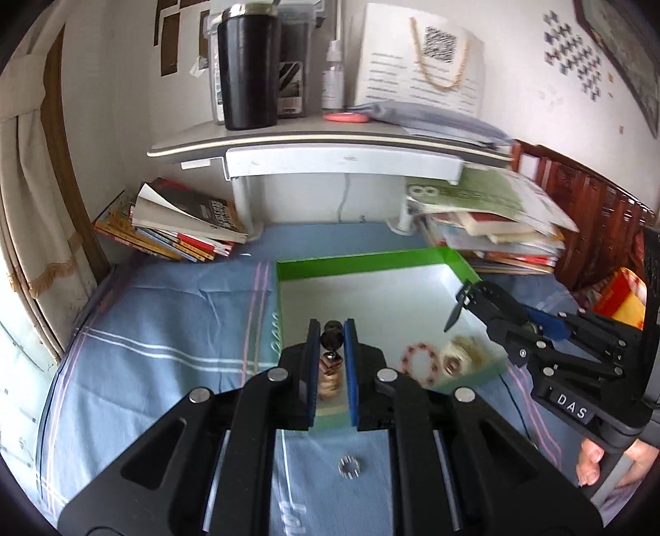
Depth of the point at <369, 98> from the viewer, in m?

approximately 0.333 m

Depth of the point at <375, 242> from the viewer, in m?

approximately 0.520 m

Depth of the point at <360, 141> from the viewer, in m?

approximately 0.223 m

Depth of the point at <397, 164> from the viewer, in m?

approximately 0.232 m

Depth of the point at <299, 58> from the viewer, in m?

approximately 0.258 m

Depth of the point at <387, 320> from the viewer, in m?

approximately 0.345 m

